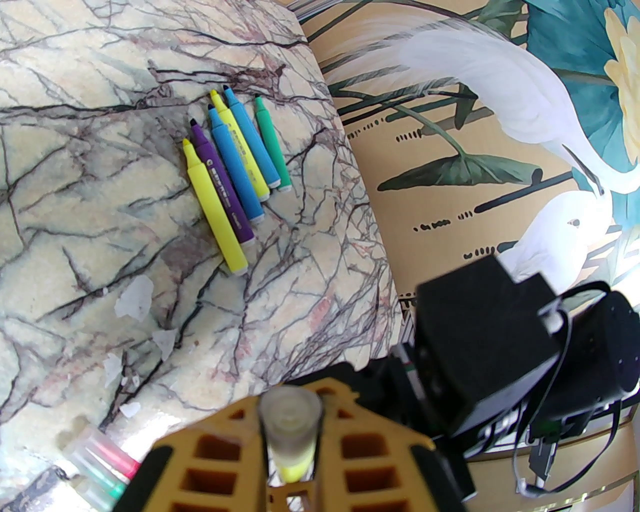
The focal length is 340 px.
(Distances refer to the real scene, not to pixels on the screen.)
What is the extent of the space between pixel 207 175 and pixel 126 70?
0.117 m

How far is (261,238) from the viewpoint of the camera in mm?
328

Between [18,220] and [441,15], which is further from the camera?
[441,15]

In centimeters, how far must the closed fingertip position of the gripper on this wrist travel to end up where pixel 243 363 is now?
19.1

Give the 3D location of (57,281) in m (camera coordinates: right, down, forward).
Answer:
(-0.135, 0.021, 0.157)

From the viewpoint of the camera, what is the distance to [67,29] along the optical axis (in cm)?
16.7

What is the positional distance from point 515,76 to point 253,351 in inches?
25.83

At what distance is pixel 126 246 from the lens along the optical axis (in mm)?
203

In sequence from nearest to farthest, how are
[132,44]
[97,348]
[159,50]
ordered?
[97,348], [132,44], [159,50]

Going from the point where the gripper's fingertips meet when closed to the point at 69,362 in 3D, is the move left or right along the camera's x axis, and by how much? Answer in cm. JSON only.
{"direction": "left", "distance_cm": 12.2}

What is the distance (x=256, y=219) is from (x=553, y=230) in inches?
24.24

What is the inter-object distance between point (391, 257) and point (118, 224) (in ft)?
2.012

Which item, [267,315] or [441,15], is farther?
[441,15]

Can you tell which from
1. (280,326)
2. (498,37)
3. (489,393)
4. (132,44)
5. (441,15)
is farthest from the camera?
(441,15)

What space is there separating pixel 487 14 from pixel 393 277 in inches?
24.56

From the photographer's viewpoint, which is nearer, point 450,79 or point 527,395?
point 527,395

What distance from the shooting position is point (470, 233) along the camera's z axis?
2.025 feet

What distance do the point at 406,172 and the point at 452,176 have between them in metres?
0.098

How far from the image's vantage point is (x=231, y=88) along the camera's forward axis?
1.096 feet

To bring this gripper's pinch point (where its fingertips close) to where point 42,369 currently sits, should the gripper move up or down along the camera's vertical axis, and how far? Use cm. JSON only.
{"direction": "down", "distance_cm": 2.3}

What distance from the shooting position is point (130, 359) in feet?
0.613

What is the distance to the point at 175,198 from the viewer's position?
0.811ft

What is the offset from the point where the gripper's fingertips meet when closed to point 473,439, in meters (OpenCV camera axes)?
(0.098, 0.053, 0.034)

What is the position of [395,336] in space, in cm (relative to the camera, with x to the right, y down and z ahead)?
(20.4, 17.6, 61.1)

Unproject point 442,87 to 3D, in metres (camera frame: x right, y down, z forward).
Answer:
(0.297, -0.309, 0.543)

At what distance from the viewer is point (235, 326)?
274mm

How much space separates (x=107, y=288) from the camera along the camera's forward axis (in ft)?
0.607
